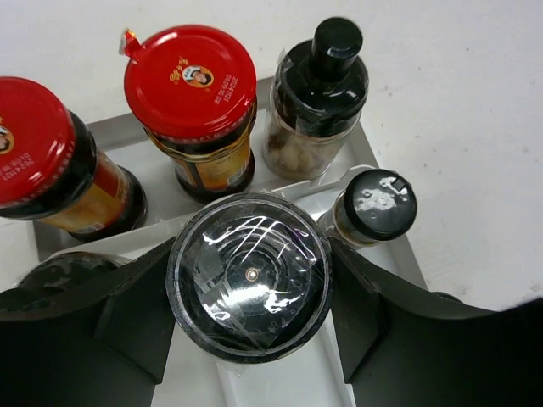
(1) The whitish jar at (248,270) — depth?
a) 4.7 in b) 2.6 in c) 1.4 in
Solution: a)
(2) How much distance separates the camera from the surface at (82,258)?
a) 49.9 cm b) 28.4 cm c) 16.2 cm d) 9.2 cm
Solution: c)
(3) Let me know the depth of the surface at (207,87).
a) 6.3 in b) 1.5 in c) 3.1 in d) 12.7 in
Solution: a)
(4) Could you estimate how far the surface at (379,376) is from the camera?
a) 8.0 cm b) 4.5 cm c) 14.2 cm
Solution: a)
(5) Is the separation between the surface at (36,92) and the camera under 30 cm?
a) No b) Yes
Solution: b)
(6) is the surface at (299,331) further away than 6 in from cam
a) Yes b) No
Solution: b)
